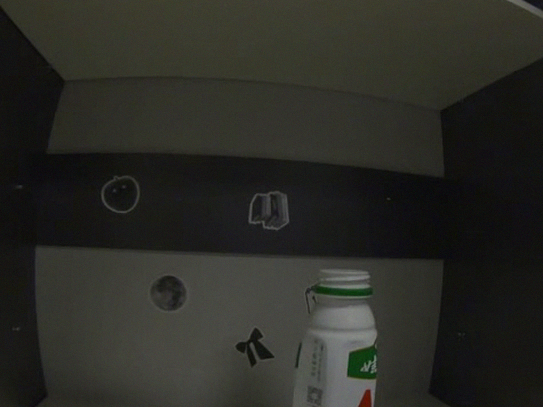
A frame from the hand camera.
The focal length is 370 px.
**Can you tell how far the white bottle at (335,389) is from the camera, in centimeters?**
20.5 cm

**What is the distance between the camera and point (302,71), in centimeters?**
40.7 cm

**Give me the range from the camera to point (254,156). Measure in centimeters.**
42.3 cm

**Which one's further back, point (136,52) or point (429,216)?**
Point (429,216)

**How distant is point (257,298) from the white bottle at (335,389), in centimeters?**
20.2 cm

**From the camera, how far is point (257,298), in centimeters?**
39.8 cm

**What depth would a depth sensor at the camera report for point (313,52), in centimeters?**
36.1 cm

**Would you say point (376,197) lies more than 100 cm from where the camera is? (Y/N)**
N

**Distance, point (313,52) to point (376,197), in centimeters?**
20.9 cm

